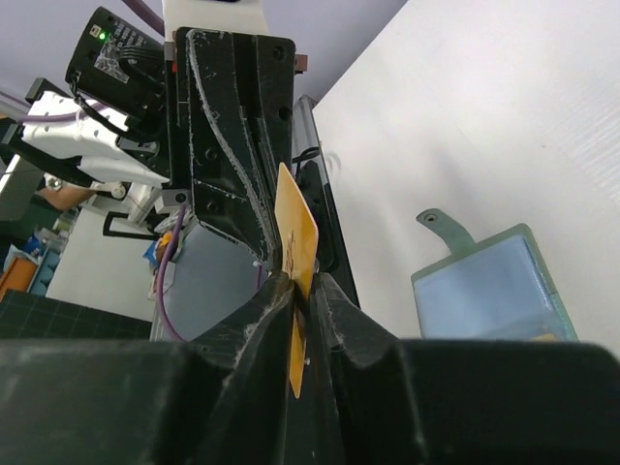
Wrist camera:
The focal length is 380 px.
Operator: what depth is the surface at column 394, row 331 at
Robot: Around 32.9 cm.
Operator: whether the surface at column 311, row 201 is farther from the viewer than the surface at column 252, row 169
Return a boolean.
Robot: true
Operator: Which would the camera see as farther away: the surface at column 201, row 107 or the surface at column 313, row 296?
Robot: The farther one is the surface at column 201, row 107.
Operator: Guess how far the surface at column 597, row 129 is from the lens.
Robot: 26.1 cm or so.
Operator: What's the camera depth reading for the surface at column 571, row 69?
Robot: Approximately 29.2 cm.
